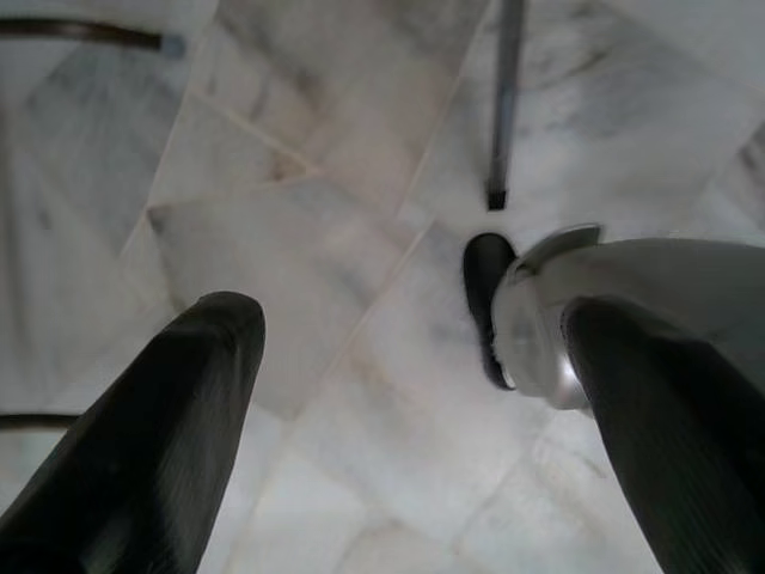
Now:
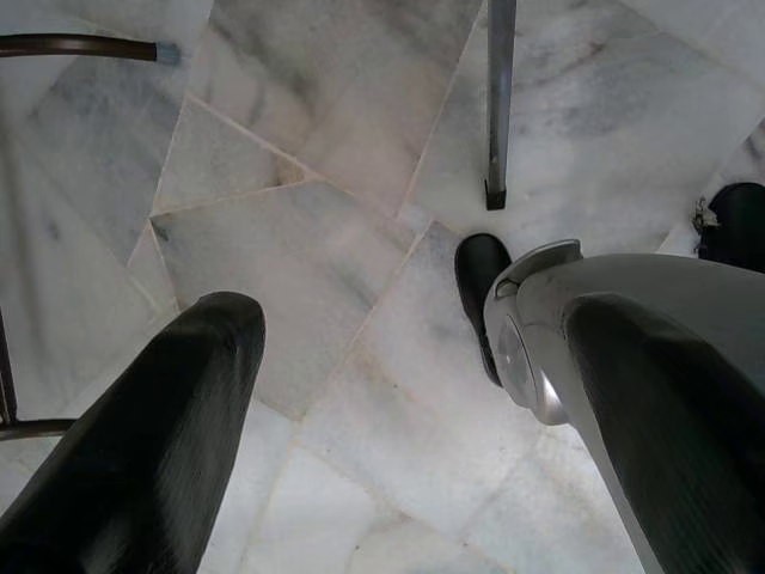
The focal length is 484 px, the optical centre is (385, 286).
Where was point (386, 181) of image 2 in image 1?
[388, 179]
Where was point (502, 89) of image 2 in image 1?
[510, 84]
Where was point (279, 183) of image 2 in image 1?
[279, 178]
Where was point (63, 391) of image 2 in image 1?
[46, 387]
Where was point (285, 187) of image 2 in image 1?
[285, 182]
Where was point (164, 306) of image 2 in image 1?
[155, 300]
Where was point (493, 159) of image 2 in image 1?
[496, 157]
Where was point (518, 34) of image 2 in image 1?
[521, 38]
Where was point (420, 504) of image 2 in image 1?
[412, 509]
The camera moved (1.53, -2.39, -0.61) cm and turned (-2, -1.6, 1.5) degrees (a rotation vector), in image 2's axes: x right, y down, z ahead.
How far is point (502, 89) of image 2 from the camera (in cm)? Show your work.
In image 1: (510, 84)
Lens distortion: small
Corrected for the turn = (510, 84) rotated by (2, 1.6, -1.5) degrees = (521, 59)
Disparity in y = 59 − 89 = -30 px
Pixels from centre = 59 − 286 = -227 px
Depth = (focal length × move down − pixels from centre × move ahead) / disparity = (484 × (-2.39) − (-227) × (-0.61)) / (-30) = (-1156.76 − 138.47) / (-30) = -1295.23 / (-30) = 43.2 cm
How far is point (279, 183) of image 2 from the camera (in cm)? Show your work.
In image 1: (279, 178)
Lens distortion: small
Corrected for the turn = (279, 178) rotated by (2, 1.6, -1.5) degrees = (289, 163)
Disparity in y = 163 − 183 = -20 px
Pixels from centre = 163 − 286 = -123 px
Depth = (focal length × move down − pixels from centre × move ahead) / disparity = (484 × (-2.39) − (-123) × (-0.61)) / (-20) = (-1156.76 − 75.03) / (-20) = -1231.79 / (-20) = 61.6 cm
